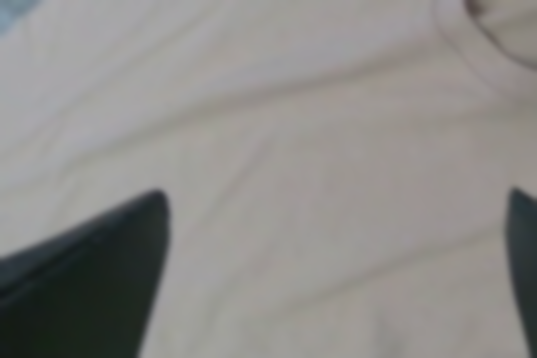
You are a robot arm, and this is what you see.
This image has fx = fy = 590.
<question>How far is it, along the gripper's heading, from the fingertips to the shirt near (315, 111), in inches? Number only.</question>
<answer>6.3</answer>
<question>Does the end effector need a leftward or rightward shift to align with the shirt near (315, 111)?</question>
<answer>left</answer>
